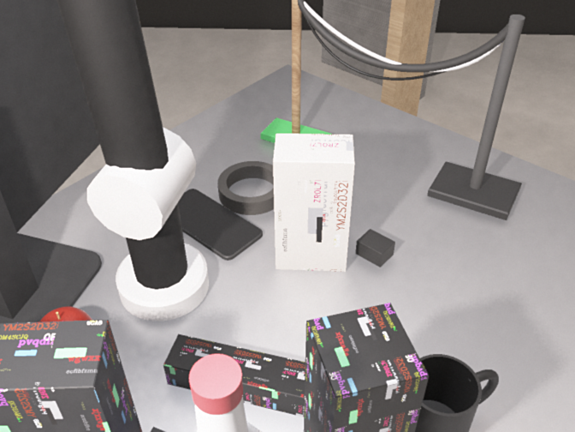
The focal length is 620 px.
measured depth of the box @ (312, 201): 749 millimetres
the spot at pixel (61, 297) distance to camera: 782 millimetres
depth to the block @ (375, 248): 825 millimetres
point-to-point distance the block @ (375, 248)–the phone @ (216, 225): 228 millimetres
